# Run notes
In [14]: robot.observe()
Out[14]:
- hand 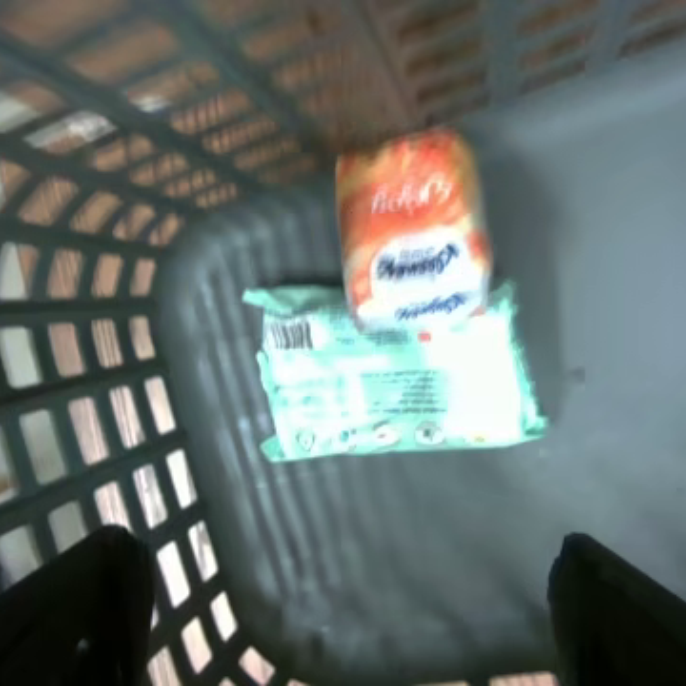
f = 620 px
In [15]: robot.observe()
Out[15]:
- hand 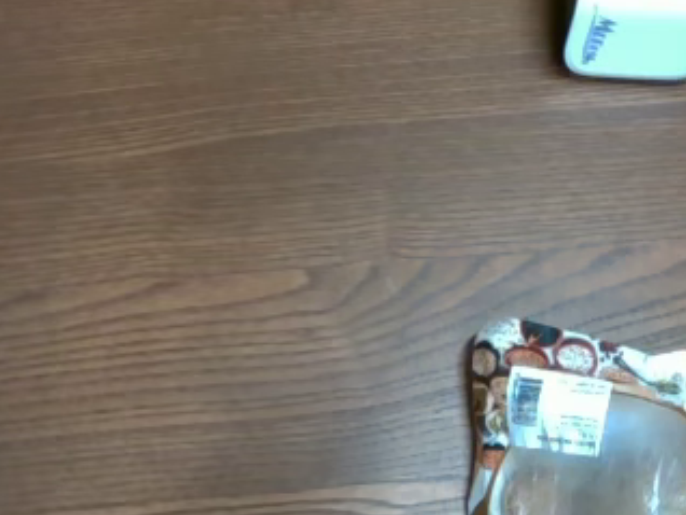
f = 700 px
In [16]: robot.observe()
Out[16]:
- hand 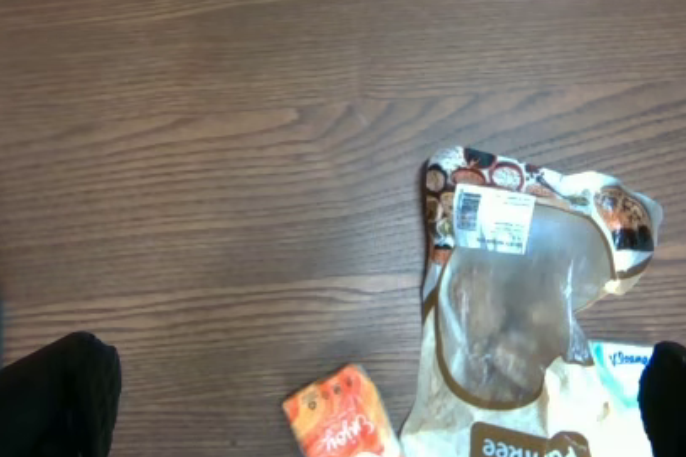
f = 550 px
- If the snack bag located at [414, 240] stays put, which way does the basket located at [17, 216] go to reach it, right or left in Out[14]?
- Right
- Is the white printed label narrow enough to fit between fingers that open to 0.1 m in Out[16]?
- Yes
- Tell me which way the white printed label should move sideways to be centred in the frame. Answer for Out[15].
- Left
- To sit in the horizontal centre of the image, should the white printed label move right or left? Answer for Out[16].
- Left
